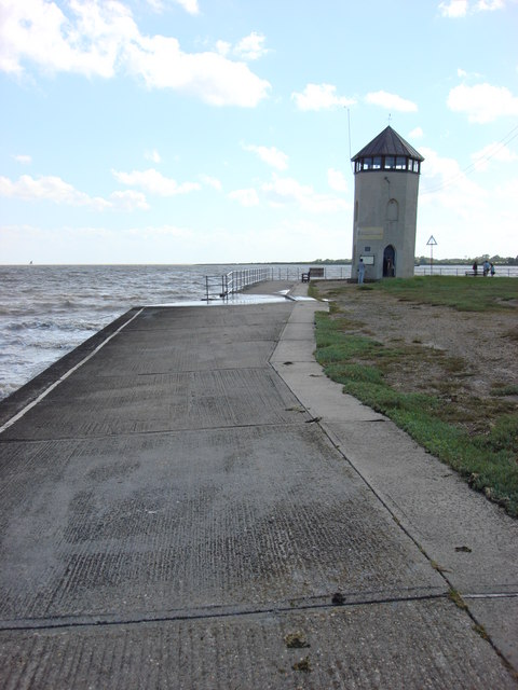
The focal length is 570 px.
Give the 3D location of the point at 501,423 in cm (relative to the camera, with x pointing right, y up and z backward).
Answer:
(250, -81, -592)

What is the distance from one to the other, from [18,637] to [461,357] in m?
8.90

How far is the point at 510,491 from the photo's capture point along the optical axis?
162 inches

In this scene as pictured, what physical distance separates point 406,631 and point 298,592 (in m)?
0.58

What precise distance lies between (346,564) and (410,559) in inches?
14.4

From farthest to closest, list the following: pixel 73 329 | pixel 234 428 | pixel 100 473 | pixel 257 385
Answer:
pixel 73 329 > pixel 257 385 > pixel 234 428 > pixel 100 473

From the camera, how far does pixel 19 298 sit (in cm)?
4325

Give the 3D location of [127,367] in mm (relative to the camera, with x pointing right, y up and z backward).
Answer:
(-2258, -381, -9898)

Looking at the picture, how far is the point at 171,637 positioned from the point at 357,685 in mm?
863

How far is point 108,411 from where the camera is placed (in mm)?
6910

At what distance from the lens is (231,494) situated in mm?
4227

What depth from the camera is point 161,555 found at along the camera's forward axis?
11.1ft

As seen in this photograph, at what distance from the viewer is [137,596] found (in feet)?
9.75

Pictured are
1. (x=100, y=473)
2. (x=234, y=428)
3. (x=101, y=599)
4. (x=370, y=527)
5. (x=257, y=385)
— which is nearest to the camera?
(x=101, y=599)

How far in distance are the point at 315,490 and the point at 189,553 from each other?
1.21 m

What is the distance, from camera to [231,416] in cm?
641

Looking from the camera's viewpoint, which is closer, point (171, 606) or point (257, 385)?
point (171, 606)

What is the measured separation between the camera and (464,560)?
3238 mm

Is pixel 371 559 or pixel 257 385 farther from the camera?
pixel 257 385

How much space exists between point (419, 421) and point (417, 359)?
13.7 feet

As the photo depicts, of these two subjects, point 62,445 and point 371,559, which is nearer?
point 371,559

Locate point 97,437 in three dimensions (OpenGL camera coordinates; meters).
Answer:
(-1.64, -0.94, -5.84)

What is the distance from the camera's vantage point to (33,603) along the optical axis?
2.94 metres
